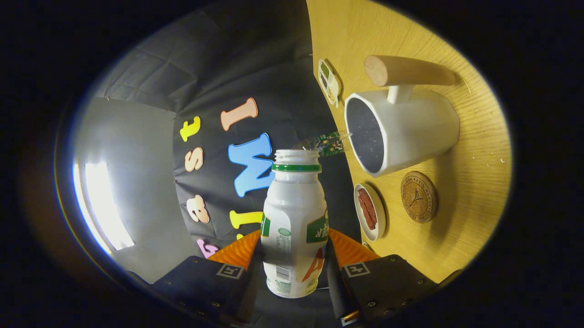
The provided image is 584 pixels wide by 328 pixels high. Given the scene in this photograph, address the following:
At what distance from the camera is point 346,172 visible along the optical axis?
73.8 centimetres

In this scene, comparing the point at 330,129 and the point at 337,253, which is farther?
the point at 330,129

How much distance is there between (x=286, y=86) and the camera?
82.3cm

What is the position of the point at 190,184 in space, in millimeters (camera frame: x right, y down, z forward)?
(-847, 134, 979)

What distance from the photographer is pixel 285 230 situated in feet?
0.31

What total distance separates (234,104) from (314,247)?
1094 millimetres

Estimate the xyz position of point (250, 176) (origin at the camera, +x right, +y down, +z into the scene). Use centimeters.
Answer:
(-27.7, 4.3, 86.2)

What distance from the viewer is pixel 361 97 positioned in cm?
6.6

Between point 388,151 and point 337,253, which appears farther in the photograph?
point 337,253

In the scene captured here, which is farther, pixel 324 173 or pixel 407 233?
pixel 324 173

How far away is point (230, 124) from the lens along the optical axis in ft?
2.97

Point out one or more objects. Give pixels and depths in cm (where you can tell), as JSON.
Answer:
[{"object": "table", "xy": [470, 236]}, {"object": "cup", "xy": [401, 132], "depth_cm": 5.9}, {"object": "coaster", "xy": [418, 196], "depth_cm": 13.5}, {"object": "bottle", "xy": [294, 223], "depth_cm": 9.4}]

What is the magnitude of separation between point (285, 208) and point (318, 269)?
7.7 cm

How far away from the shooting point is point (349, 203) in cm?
72.5

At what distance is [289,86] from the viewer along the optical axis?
0.82 m

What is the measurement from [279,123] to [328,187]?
0.51 metres

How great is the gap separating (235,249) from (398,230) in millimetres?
279

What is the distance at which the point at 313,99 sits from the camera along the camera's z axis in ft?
2.62
